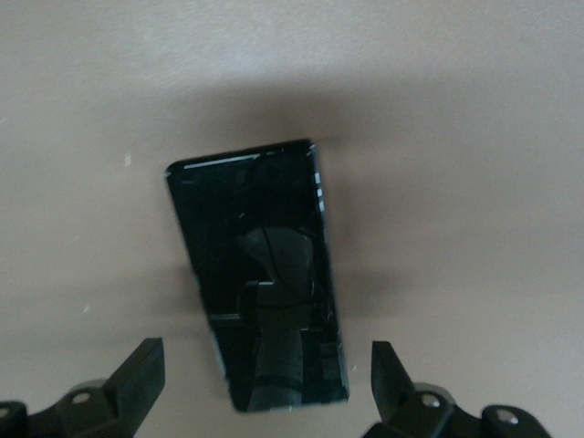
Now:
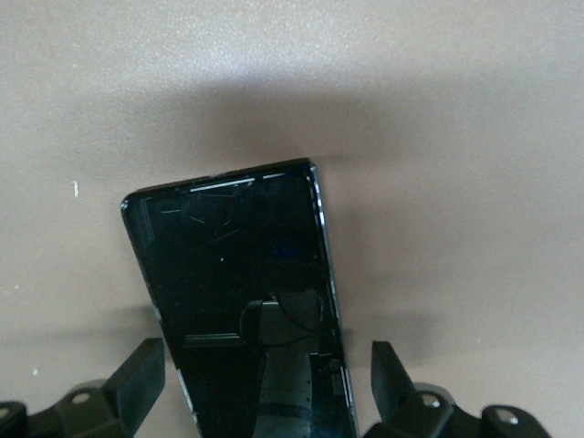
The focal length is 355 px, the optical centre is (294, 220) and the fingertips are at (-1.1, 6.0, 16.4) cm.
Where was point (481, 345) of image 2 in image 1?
[449, 298]
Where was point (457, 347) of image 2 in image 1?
[429, 299]
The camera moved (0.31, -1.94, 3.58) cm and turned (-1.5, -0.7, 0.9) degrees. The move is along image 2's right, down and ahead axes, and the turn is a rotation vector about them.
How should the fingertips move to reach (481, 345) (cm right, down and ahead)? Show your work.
In image 1: (449, 298)
Lens distortion: small
With the camera's turn undone = (449, 298) rotated by (1.5, 0.7, -0.9) degrees = (454, 286)
Disparity in y = 286 - 345 = -59 px
Pixels from centre = 286 - 220 = 66 px
Depth = (focal length · move down - pixels from centre · move ahead) / disparity = (355 · (-1.94) - 66 · 3.58) / (-59) = (-688.7 - 236.28) / (-59) = -924.98 / (-59) = 15.7 cm
Right of the camera = (x - centre x) · depth / focal length = (481 - 294) · 15.7 / 355 = 8.3 cm
Down from the camera = (y - centre y) · depth / focal length = (345 - 220) · 15.7 / 355 = 5.5 cm
Offset = (right, down, depth) - fingertips = (8.3, 5.5, 15.7) - (-1.1, 6.0, 16.4) = (9.4, -0.5, -0.7) cm
Between the fingers? no
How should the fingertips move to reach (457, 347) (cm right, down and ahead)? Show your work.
In image 1: (429, 299)
Lens distortion: small
With the camera's turn undone = (429, 299) rotated by (1.5, 0.7, -0.9) degrees = (434, 287)
Disparity in y = 287 - 347 = -60 px
Pixels from centre = 287 - 220 = 67 px
Depth = (focal length · move down - pixels from centre · move ahead) / disparity = (355 · (-1.94) - 67 · 3.58) / (-60) = (-688.7 - 239.86) / (-60) = -928.56 / (-60) = 15.5 cm
Right of the camera = (x - centre x) · depth / focal length = (457 - 294) · 15.5 / 355 = 7.1 cm
Down from the camera = (y - centre y) · depth / focal length = (347 - 220) · 15.5 / 355 = 5.5 cm
Offset = (right, down, depth) - fingertips = (7.1, 5.5, 15.5) - (-1.1, 6.0, 16.4) = (8.2, -0.5, -0.9) cm
Between the fingers? no
